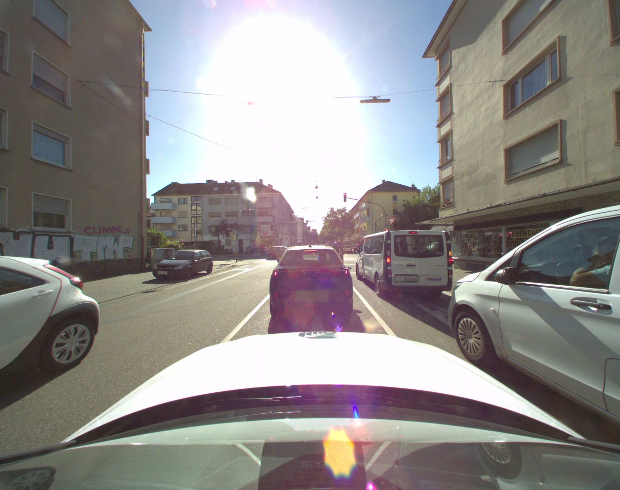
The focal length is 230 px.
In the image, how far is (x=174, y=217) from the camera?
4739cm

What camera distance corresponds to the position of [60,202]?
395 inches

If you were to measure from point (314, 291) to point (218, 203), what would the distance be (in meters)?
48.4

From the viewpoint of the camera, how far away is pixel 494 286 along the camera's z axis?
8.79 ft

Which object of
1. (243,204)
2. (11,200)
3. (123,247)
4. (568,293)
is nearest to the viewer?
(568,293)

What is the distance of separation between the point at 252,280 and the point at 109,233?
332 inches

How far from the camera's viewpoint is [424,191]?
48.4m

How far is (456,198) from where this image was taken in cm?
1364

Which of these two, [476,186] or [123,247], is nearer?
[476,186]

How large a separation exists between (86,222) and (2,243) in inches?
122

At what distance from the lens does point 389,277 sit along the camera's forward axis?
6.28 m

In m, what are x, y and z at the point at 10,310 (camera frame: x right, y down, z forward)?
(-3.22, 0.70, 2.47)

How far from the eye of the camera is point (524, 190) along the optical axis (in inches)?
360

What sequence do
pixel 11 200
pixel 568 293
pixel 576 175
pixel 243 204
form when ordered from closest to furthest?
pixel 568 293 < pixel 576 175 < pixel 11 200 < pixel 243 204

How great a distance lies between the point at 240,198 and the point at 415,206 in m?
33.5

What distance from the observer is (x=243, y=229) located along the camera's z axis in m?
47.6

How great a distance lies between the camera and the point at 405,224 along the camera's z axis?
41853 millimetres

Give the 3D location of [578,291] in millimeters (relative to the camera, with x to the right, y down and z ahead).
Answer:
(2080, 371, 1830)

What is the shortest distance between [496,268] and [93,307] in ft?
17.7

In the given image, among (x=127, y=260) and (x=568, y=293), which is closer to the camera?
(x=568, y=293)

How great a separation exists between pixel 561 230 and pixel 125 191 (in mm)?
17459

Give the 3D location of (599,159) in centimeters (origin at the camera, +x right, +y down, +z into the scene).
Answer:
(825, -241, 670)

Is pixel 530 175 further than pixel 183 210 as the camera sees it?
No
